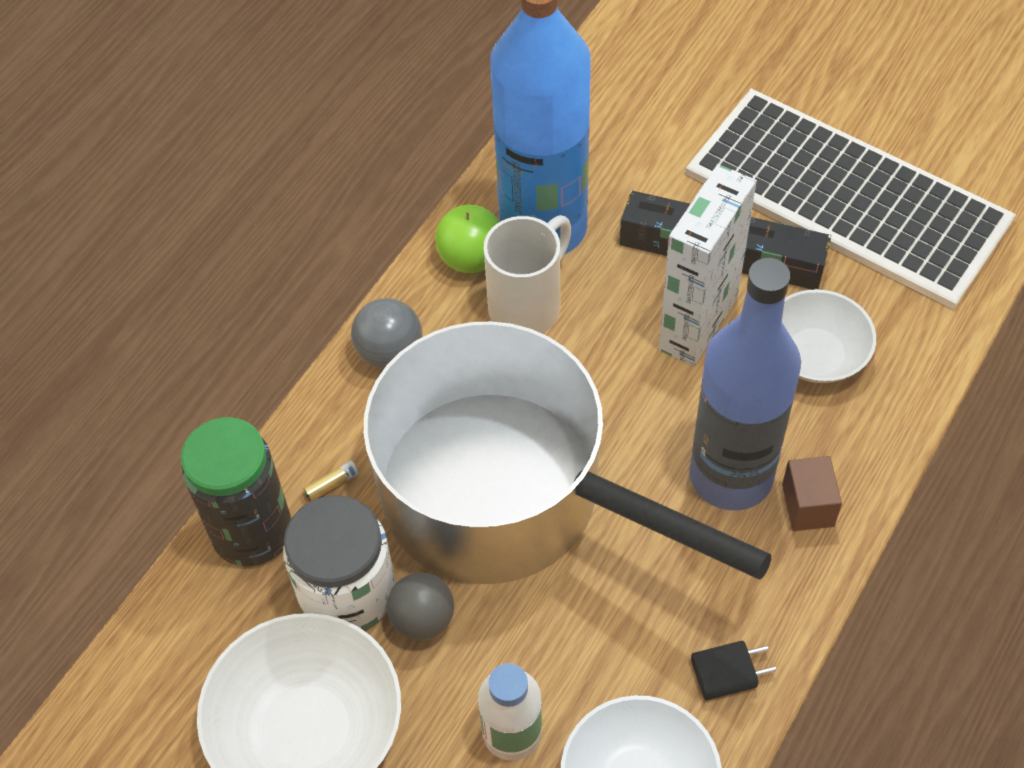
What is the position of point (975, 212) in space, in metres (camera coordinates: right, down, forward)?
(0.456, -0.169, 1.515)

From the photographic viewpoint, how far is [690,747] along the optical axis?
1.236 meters

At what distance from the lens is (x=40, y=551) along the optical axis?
2305mm

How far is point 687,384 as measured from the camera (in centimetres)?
143.8

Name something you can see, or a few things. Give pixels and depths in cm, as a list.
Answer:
- plug (727,669): 126.8 cm

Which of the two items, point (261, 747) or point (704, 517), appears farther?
point (704, 517)

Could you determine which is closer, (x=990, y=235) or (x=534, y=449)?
(x=534, y=449)

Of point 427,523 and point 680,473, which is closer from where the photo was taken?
point 427,523

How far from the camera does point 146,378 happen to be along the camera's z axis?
246.5cm

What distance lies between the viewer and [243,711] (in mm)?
1267

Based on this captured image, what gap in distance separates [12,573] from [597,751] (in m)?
1.321

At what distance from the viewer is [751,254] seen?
4.840 feet

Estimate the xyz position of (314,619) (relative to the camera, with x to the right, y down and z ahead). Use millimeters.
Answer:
(-163, 195, 1273)

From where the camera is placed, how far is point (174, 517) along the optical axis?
2329mm

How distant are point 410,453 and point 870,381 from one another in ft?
1.418

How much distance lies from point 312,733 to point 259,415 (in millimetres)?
1205

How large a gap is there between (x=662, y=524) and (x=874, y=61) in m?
0.682

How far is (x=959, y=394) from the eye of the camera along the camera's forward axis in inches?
56.06
